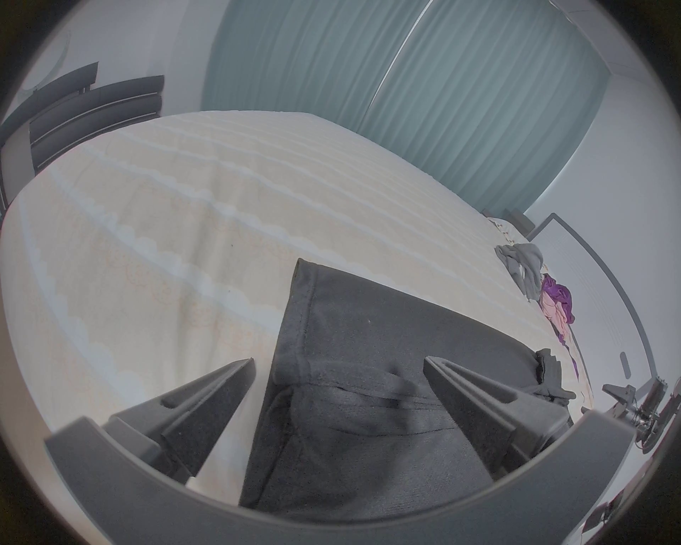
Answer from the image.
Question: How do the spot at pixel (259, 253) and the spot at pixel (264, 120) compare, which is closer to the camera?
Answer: the spot at pixel (259, 253)

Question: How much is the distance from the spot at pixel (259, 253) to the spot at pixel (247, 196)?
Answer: roughly 8.1 centimetres

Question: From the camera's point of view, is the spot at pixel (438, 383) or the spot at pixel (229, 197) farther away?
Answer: the spot at pixel (229, 197)

